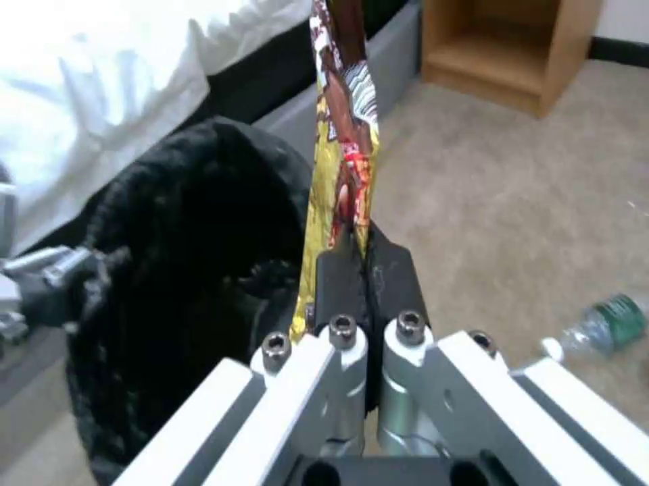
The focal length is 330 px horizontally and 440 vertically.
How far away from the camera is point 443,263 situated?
72.6 centimetres

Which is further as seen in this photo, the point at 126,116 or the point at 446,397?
the point at 126,116

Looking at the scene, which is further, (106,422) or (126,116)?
(126,116)

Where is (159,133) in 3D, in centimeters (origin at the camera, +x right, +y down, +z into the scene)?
(-32.8, -16.4, 64.3)

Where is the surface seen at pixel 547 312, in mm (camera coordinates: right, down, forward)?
(422, 98, 618)

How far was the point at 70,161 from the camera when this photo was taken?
54.3cm

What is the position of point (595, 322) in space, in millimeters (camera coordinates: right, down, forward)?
(449, 98, 542)

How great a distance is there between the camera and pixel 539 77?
920 mm

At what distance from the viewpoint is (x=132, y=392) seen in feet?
1.056

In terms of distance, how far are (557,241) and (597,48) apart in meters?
0.647

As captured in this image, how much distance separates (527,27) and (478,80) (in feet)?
0.772

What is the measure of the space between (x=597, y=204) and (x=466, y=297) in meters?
0.360

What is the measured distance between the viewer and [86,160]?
0.563m

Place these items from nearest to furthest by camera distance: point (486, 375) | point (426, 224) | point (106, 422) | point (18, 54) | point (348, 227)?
point (486, 375)
point (348, 227)
point (106, 422)
point (18, 54)
point (426, 224)

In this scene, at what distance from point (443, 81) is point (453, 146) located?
0.859ft

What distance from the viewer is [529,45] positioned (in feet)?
3.320

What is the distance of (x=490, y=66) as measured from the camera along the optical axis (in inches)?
39.55

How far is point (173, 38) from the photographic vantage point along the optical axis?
1.914 ft

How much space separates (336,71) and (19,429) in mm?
948

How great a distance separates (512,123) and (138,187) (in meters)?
0.982

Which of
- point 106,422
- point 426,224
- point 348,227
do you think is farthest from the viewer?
point 426,224

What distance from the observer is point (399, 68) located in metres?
1.054

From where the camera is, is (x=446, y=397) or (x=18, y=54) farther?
(x=18, y=54)
